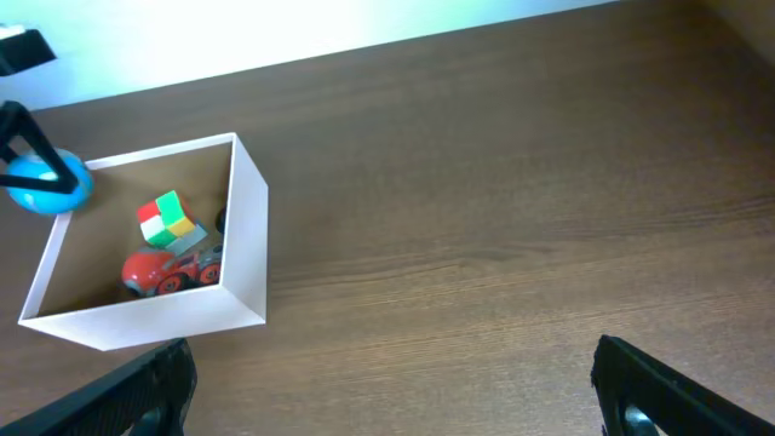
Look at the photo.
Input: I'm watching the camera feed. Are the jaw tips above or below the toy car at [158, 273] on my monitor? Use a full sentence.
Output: In the image, the jaw tips are below the toy car at [158, 273].
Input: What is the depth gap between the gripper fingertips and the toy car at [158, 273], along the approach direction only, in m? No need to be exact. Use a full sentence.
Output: Only counting the approach direction, the toy car at [158, 273] is forward of the fingertip plane by 0.28 metres.
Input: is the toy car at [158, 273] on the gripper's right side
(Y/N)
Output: N.
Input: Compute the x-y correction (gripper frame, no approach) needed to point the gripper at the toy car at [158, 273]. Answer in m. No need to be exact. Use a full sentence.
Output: The in-plane displacement from the gripper axis to the toy car at [158, 273] amounts to 0.24 metres left and 0.16 metres down.
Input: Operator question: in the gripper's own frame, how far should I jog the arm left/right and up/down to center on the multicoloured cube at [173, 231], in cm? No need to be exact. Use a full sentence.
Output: The in-plane displacement from the gripper axis to the multicoloured cube at [173, 231] amounts to 24 centimetres left and 13 centimetres down.
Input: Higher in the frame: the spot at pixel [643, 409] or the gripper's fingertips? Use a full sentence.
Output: The gripper's fingertips are higher in the frame.
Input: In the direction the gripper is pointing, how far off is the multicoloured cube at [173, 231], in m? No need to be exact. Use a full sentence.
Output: The approach-axis offset between the TCP and the multicoloured cube at [173, 231] is 0.33 metres.
